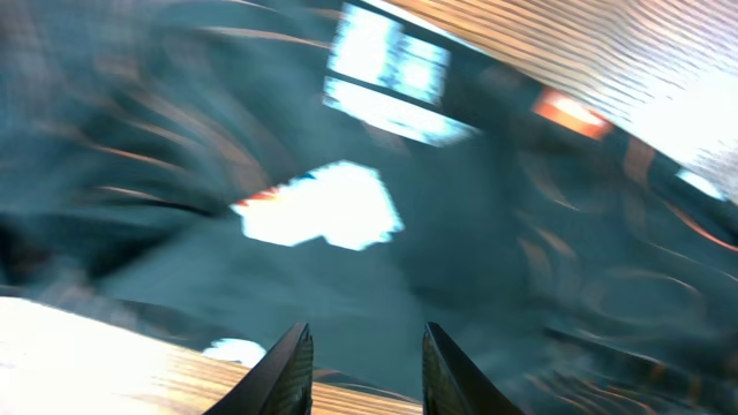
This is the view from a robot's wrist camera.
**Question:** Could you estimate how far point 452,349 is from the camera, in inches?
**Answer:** 3.0 inches

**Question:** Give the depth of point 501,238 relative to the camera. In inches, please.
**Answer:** 7.4 inches

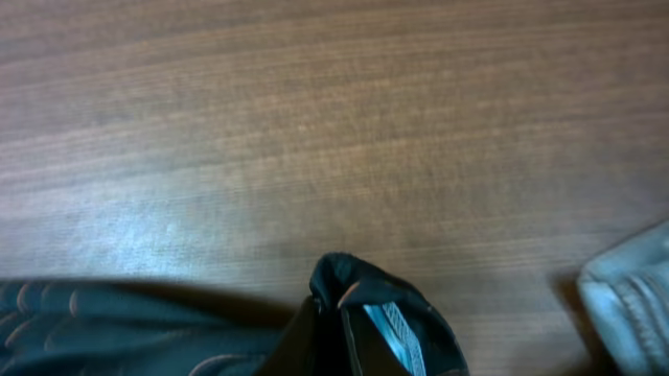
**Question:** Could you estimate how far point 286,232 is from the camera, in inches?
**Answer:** 5.5 inches

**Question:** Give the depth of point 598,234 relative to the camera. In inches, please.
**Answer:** 4.9 inches

